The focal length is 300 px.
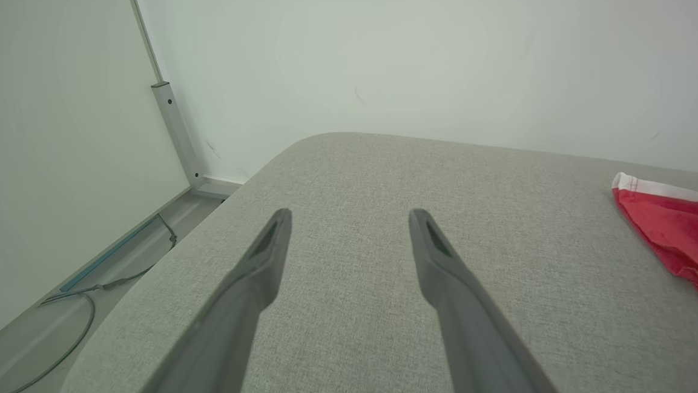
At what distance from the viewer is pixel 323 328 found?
0.698ft

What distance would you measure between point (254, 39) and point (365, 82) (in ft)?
0.85

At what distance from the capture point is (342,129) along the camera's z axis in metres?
0.68

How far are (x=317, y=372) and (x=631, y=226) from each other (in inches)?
12.10

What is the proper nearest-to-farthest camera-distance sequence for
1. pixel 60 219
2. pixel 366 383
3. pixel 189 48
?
1. pixel 366 383
2. pixel 60 219
3. pixel 189 48

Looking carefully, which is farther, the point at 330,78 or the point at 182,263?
the point at 330,78

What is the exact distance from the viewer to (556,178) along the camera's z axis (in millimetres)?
346

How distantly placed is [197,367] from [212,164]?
2.958ft

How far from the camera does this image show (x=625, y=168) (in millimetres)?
376

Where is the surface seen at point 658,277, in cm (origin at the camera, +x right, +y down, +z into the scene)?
(24.2, 6.4, 22.2)

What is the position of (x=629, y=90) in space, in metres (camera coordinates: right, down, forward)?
(0.476, -0.180, 0.477)

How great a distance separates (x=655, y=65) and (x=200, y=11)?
86.4cm

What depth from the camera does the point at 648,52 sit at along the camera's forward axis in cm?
44.2

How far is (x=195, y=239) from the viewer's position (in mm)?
312

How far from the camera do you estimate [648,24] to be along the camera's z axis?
16.64 inches

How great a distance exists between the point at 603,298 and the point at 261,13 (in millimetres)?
692

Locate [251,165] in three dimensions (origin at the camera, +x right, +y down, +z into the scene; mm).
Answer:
(-272, -88, 817)

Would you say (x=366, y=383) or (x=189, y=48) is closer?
(x=366, y=383)

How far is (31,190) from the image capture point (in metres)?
0.51

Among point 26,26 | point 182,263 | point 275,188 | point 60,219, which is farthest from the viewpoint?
point 60,219

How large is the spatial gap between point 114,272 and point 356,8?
0.81m

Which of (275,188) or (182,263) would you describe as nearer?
(182,263)

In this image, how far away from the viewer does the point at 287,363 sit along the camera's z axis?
19.7 centimetres
